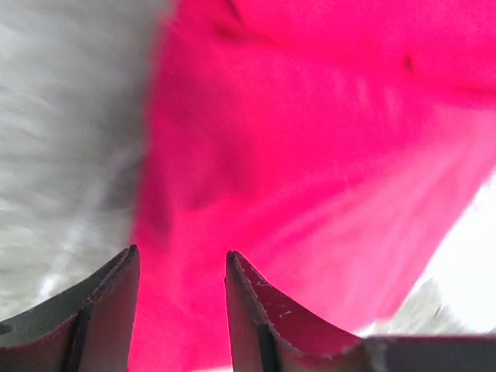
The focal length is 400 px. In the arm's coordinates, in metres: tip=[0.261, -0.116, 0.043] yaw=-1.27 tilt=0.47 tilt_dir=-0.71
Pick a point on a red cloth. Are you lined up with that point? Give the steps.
Red cloth: at (335, 106)
Where the gripper would land: (158, 216)
Error right in the picture ≈ 0.071 m
Error up in the picture ≈ 0.044 m
Picture right, in the arm's axes = (cos(yaw), sin(yaw)) = (cos(-1.27), sin(-1.27)) = (0.296, -0.955)
Picture up, in the arm's axes = (-sin(yaw), cos(yaw)) = (0.955, 0.296)
Move = error right × picture right + error up × picture up = 0.071 × (0.296, -0.955) + 0.044 × (0.955, 0.296) = (0.063, -0.055) m
Target = tip + move = (0.261, -0.116) + (0.063, -0.055) = (0.324, -0.171) m
Distance to move = √(0.063² + (-0.055)²) = 0.084 m
Lined up (within 0.02 m)? 0.084 ≥ 0.02, so no
